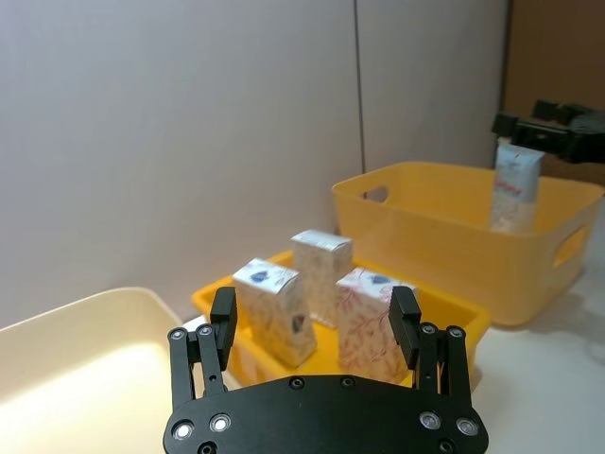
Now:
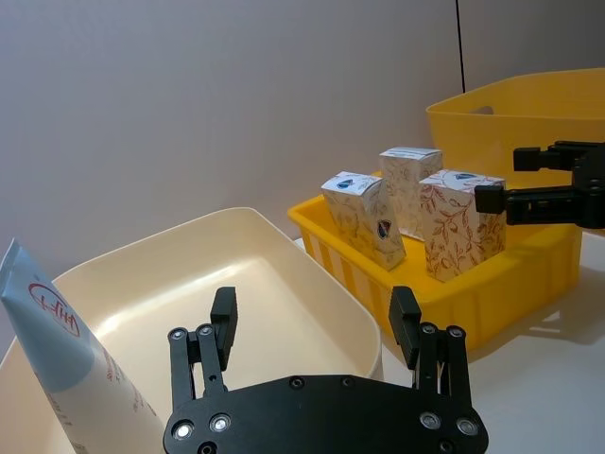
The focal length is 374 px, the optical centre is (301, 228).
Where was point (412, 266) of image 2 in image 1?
[323, 356]
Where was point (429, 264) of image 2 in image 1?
[342, 359]
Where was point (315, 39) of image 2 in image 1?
[228, 113]
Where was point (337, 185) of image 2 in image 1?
[251, 277]
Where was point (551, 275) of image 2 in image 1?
hidden
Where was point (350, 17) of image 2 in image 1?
[264, 95]
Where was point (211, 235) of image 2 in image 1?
[95, 320]
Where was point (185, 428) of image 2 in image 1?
on the gripper
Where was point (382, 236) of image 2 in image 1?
[295, 331]
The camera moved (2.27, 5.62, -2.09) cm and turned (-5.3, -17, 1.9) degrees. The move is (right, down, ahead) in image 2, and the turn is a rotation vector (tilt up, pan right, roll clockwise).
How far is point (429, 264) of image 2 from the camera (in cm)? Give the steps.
Same point in image 1: (342, 359)
Lens distortion: small
Without the rotation = (342, 359) rotated by (5.3, 17, -1.9) degrees = (463, 327)
Shift in y = 327 − 264 = 63 px
Pixels from centre = 327 − 228 = 99 px
Depth = (focal length × move down − pixels from centre × move ahead) / shift = (374 × 5.62 − 99 × (-2.09)) / 63 = (2101.88 − (-206.91)) / 63 = 2308.79 / 63 = 36.6 cm
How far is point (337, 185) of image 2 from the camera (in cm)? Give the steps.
Same point in image 1: (251, 277)
Lens distortion: small
Without the rotation = (251, 277) rotated by (5.3, 17, -1.9) degrees = (364, 242)
Shift in y = 242 − 185 = 57 px
Pixels from centre = 242 − 228 = 14 px
Depth = (focal length × move down − pixels from centre × move ahead) / shift = (374 × 5.62 − 14 × (-2.09)) / 57 = (2101.88 − (-29.26)) / 57 = 2131.14 / 57 = 37.4 cm
